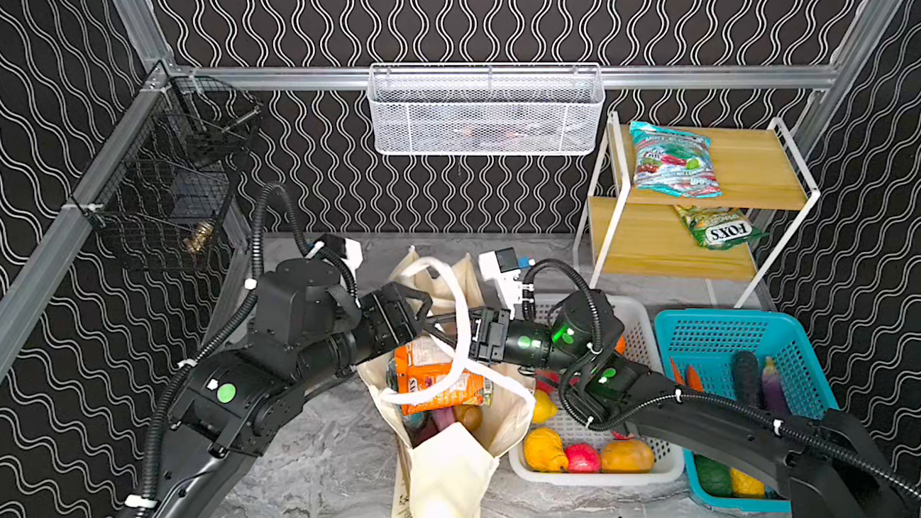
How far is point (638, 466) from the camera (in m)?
0.838
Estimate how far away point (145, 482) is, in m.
0.408
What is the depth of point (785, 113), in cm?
102.2
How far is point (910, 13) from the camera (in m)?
0.816
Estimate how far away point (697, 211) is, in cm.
100.7
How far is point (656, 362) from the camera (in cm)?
90.2
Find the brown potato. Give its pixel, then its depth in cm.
(471, 415), 85.7 cm
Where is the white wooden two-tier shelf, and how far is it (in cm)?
(694, 238), 99.2 cm
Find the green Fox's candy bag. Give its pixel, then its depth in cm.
(718, 228), 97.8 cm
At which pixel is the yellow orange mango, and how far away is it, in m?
(617, 455), 0.843 m
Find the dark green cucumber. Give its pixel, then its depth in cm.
(746, 362), 97.6 cm
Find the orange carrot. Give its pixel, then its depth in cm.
(692, 379), 98.0 cm
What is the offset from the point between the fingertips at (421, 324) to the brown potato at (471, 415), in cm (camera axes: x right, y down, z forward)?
6.4, 15.9, 19.7
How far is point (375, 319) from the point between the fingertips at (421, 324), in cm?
10.8
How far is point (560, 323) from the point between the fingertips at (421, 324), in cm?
17.9
